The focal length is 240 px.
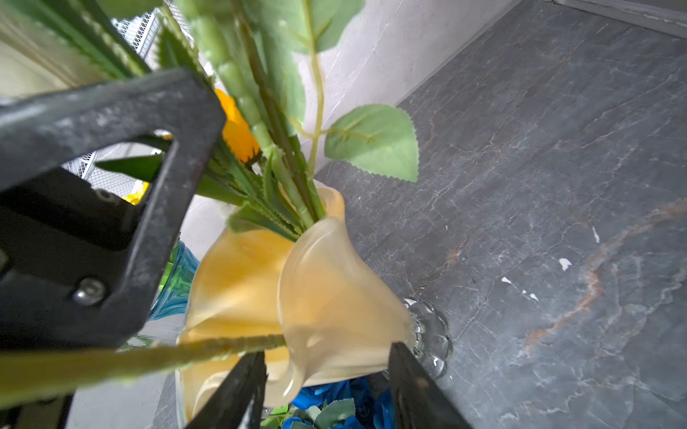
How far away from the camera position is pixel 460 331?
251mm

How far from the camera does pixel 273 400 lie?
91 mm

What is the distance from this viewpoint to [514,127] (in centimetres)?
30.7

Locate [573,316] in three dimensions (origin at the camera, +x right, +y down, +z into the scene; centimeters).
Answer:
(20.4, 7.9, 20.1)

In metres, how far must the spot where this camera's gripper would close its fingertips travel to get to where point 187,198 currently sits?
0.07

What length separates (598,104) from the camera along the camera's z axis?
0.26 m

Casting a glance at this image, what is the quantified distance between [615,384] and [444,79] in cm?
43.3

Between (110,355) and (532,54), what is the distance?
1.640ft

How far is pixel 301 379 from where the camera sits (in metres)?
0.09

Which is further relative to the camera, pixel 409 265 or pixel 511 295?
pixel 409 265

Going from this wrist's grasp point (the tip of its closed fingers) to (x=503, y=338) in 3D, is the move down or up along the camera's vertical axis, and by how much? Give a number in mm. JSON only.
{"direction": "down", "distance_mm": 57}

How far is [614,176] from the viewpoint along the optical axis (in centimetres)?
22.2

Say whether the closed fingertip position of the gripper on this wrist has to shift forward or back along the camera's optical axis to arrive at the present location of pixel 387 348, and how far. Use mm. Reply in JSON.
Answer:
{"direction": "forward", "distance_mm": 89}

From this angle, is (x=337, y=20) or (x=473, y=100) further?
(x=473, y=100)

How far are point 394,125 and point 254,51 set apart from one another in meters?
0.06

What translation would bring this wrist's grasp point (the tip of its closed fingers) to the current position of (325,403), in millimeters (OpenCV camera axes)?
(-6, 118, 134)

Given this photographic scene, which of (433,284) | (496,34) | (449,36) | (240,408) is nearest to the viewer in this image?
(240,408)

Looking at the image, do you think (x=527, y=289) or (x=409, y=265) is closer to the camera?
(x=527, y=289)

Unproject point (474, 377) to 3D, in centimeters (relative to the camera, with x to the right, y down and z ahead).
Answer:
(13.6, 14.3, 22.6)

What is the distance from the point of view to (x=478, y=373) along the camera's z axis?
225 millimetres

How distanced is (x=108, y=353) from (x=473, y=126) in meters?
0.42

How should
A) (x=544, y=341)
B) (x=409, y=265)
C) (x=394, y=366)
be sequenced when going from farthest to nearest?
1. (x=409, y=265)
2. (x=544, y=341)
3. (x=394, y=366)

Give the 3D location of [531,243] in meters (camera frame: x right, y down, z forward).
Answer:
(0.203, 0.027, 0.242)

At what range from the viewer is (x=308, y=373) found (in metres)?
0.10

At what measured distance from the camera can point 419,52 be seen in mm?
451

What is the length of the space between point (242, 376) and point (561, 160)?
345 mm

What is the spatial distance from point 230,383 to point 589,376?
10.27 inches
